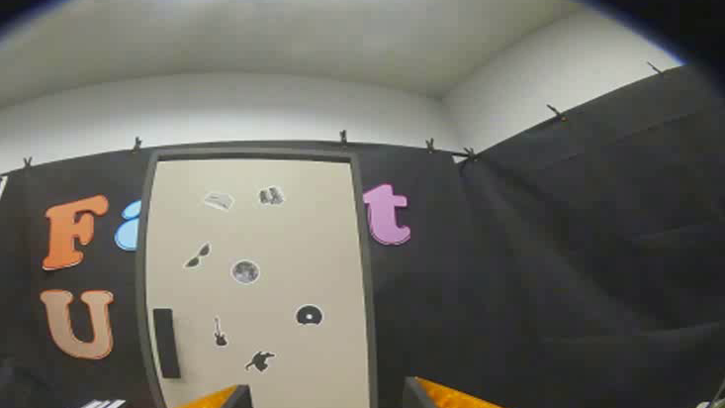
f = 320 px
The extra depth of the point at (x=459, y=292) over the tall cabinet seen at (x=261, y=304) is 725 mm.
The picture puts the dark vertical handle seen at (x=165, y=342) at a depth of 395 mm.
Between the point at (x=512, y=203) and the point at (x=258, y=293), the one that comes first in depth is the point at (x=258, y=293).
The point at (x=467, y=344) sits 1131 mm from the camera.
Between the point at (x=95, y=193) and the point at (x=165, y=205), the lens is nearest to the point at (x=165, y=205).
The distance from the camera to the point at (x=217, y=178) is 546 mm.
